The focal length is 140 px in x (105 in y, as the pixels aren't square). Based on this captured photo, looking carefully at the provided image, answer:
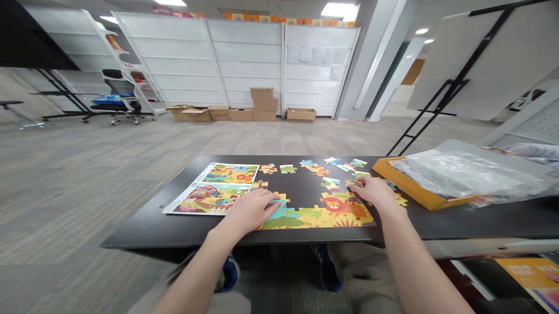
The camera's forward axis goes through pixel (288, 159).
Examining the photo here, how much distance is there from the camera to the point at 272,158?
158.7 centimetres

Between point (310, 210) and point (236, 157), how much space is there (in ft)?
4.75

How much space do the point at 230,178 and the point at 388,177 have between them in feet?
1.74

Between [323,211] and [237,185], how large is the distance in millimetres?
261

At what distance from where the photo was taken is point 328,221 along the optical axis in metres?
0.32

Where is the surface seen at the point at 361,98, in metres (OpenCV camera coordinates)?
(1.372, -1.508, 2.536)

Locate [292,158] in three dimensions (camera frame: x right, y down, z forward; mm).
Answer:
(51, -17, 1638)

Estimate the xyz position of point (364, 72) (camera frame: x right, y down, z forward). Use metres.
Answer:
(1.265, -1.891, 2.232)

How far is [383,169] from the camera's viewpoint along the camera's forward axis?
1.556ft

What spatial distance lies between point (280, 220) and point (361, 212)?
0.20 meters

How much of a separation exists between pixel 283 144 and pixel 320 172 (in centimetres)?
143.7

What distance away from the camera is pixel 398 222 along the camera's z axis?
10.36 inches

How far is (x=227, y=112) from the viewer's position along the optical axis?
2.61 meters

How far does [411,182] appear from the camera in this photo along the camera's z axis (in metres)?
0.39

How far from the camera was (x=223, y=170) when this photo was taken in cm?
47.5

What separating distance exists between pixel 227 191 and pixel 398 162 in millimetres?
578

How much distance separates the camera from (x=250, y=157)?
160.5 centimetres

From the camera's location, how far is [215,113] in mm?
2568
